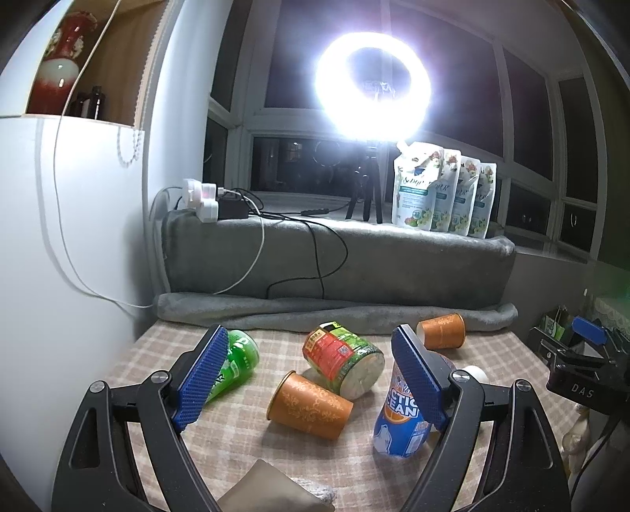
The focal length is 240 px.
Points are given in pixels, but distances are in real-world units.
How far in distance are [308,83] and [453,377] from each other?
1.309 metres

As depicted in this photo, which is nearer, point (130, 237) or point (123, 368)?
point (123, 368)

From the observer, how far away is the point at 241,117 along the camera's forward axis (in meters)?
0.999

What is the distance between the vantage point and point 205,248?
448mm

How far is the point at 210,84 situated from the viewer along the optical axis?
58.7 cm

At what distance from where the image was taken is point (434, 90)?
0.989 meters

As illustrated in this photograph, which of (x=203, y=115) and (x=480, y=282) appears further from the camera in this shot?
(x=203, y=115)

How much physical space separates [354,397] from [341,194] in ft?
3.526

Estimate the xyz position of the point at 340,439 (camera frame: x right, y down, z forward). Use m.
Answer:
(0.037, 0.213, 0.233)

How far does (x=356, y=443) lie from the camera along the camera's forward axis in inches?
8.95

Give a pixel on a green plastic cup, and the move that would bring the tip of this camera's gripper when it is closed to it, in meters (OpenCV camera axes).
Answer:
(232, 368), offset (-0.102, 0.106, 0.155)

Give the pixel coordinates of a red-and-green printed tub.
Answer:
[343,364]

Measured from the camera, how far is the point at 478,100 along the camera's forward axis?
0.981 m

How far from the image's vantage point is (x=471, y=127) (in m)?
1.044

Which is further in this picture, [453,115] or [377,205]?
[453,115]

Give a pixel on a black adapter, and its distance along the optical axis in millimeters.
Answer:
(234, 208), 445 millimeters

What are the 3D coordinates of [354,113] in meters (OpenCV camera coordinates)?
(0.099, -0.330, 0.460)

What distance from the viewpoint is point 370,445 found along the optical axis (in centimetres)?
22.3

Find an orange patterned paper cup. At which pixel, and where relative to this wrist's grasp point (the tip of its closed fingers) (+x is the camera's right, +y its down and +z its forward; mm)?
(309,406), offset (0, 120, 98)

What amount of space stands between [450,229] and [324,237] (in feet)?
1.246

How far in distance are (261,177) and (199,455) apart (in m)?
1.194
